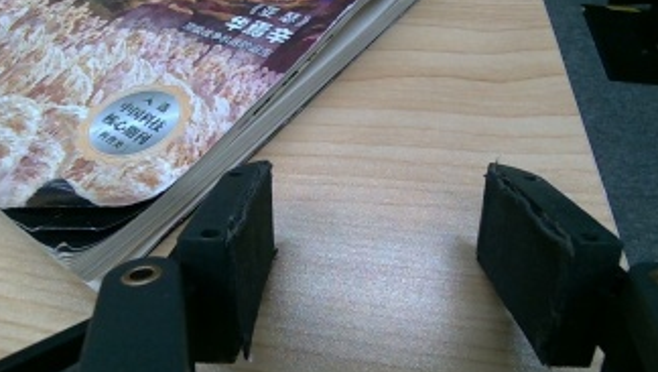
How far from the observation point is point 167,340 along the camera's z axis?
0.055m

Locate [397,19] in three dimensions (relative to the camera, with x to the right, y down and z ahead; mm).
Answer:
(26, -63, 164)

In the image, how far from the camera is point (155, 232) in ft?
0.364

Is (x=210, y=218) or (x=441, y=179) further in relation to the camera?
(x=441, y=179)

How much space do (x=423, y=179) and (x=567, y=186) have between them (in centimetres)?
4.0

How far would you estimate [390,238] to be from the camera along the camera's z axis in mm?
114

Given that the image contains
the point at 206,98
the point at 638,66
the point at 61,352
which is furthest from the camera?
the point at 638,66

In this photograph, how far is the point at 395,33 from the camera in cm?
16.0

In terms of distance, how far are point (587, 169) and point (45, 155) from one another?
0.148 metres

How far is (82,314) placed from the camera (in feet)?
0.338

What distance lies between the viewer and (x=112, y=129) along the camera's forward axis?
12.1 centimetres

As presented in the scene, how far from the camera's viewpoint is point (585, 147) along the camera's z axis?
0.419ft

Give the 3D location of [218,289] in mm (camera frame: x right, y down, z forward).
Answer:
(-18, 17, 71)

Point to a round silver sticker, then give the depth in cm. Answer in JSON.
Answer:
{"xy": [133, 122], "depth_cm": 12.1}

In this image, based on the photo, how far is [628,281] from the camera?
0.211ft

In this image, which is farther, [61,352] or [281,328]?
[281,328]

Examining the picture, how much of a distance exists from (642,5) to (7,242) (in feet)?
4.676

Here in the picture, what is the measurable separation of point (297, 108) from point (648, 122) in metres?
1.089
